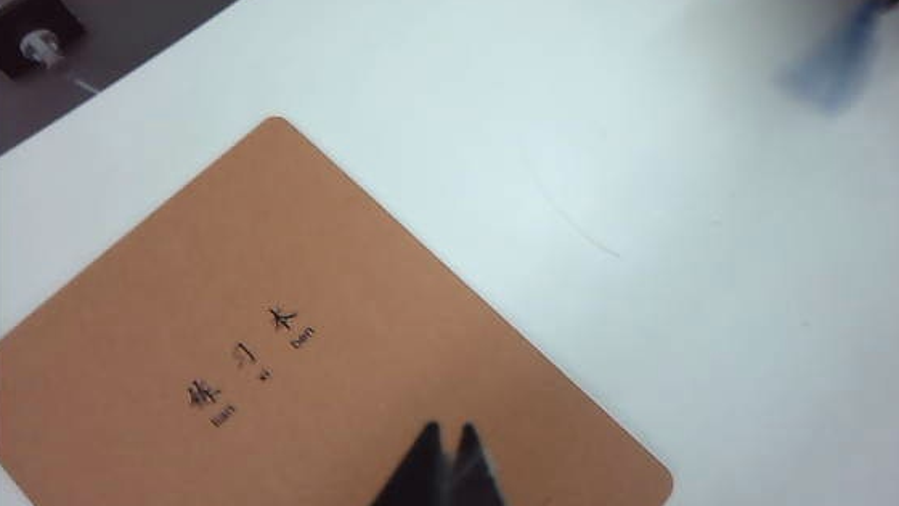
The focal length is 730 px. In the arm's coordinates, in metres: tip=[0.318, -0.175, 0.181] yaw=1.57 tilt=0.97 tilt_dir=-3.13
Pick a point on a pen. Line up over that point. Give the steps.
Pen: pixel (833, 63)
Spot straight below the gripper: (500, 502)
Offset right in the picture ≈ 0.174 m
Offset up in the picture ≈ 0.219 m
Picture right, in the arm's axes = (cos(yaw), sin(yaw)) = (cos(1.57), sin(1.57)) = (0.001, 1.000)
Picture up, in the arm's axes = (-sin(yaw), cos(yaw)) = (-1.000, 0.001)
Move = offset right × picture right + offset up × picture up = 0.174 × (0.001, 1.000) + 0.219 × (-1.000, 0.001) = (-0.219, 0.174) m
Goal = tip + move = (0.318, -0.175) + (-0.219, 0.174) = (0.099, -0.001) m
Distance to move = √((-0.219)² + 0.174²) = 0.280 m
Lined up before the move (within 0.02 m)? 0.280 ≥ 0.02, so no
